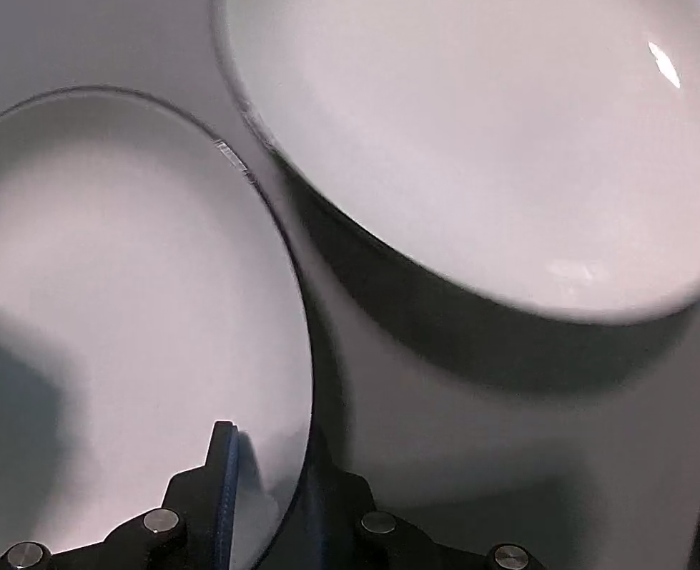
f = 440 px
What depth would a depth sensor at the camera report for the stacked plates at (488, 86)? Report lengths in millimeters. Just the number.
116
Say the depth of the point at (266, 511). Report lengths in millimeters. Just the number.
99
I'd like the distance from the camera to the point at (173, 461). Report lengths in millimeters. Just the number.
110
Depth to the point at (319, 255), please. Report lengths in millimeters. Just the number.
123
